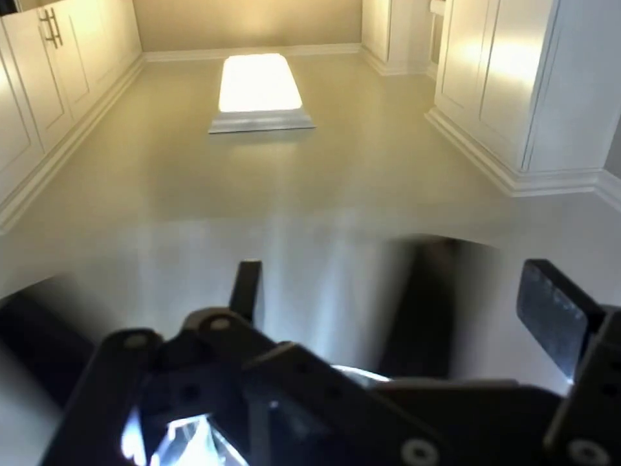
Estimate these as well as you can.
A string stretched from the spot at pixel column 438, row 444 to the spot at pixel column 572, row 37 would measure 179.4 cm.
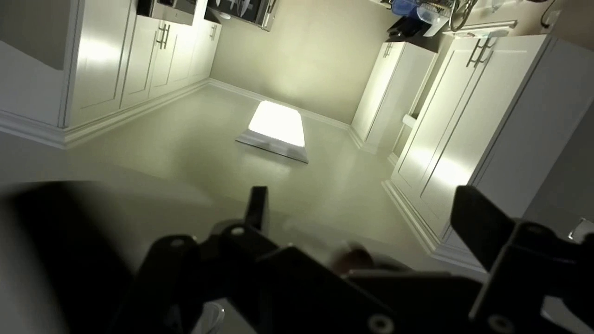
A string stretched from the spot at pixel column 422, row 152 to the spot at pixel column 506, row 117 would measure 71.5 cm.
